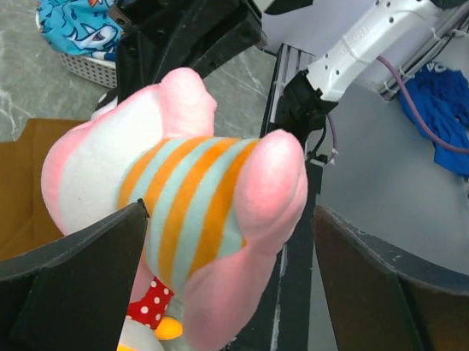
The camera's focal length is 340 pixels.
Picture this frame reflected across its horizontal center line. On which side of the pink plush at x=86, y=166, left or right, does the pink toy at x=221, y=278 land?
Right
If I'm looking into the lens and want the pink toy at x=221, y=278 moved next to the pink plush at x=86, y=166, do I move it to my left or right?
Right
